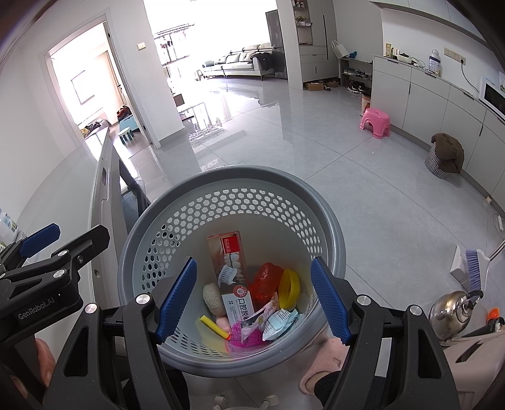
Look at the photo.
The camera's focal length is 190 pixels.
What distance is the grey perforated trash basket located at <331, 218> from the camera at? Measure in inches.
7.4 inches.
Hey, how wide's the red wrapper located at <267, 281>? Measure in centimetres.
4.7 centimetres.
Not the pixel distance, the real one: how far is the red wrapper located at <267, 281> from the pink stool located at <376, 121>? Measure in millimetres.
1899 millimetres.
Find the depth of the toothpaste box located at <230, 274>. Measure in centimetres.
31.5 centimetres.
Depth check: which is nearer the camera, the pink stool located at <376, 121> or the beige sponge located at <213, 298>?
The beige sponge.
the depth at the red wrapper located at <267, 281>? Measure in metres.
0.331 metres.
